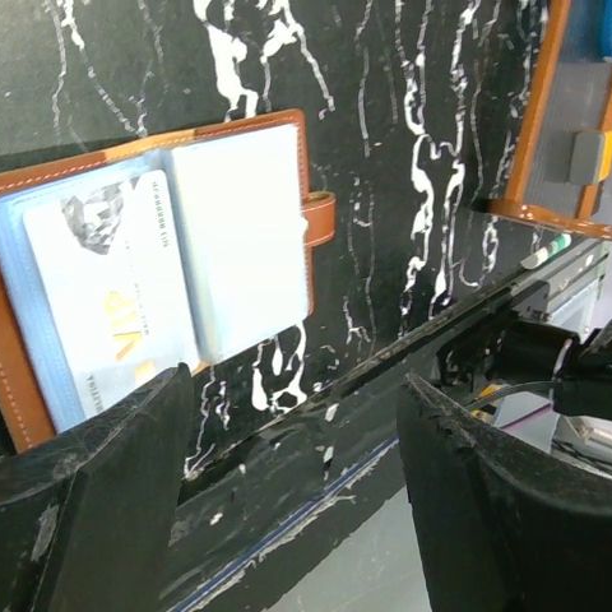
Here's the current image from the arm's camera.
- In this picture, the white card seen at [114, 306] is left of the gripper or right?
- Left.
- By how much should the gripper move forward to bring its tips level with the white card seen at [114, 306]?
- 0.045 m.
